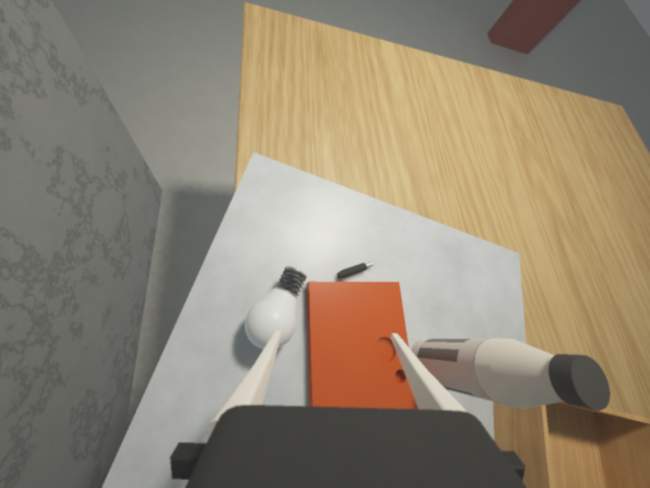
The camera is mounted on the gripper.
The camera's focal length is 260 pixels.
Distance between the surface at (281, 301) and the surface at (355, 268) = 10.2 centimetres
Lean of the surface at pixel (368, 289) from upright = 90°
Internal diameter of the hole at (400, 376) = 1.3 centimetres
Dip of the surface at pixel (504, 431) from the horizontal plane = 90°
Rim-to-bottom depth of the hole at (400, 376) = 1.0 centimetres
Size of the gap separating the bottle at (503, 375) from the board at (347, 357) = 0.6 centimetres
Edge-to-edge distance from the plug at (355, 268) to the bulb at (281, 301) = 4.3 centimetres
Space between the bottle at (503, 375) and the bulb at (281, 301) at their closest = 13.9 centimetres
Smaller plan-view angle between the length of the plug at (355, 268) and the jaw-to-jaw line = 23°
